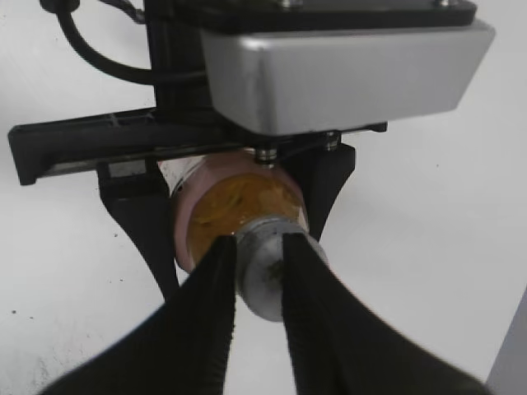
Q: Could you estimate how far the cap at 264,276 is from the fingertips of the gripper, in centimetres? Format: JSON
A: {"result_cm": 0.9}
